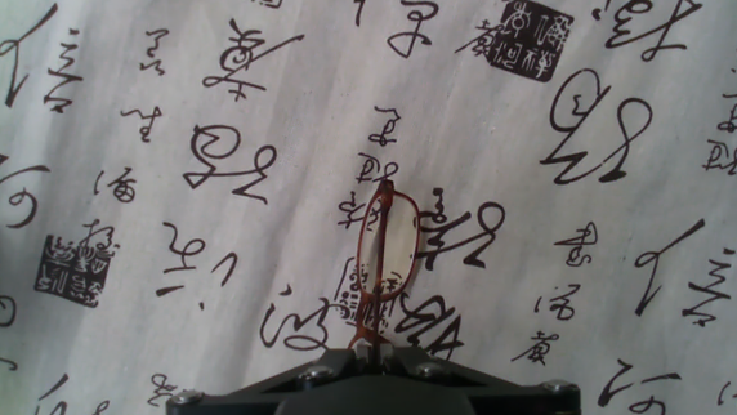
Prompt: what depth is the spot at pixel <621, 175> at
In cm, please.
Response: 25.3 cm

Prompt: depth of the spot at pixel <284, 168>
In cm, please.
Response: 26.3 cm

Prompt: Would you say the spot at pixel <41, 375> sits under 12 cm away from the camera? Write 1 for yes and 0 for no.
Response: 0

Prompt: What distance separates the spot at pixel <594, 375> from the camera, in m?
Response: 0.267 m

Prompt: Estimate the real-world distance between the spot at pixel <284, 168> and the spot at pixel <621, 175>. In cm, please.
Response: 15.0 cm

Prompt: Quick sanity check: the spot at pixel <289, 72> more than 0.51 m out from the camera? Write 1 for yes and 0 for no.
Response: 0

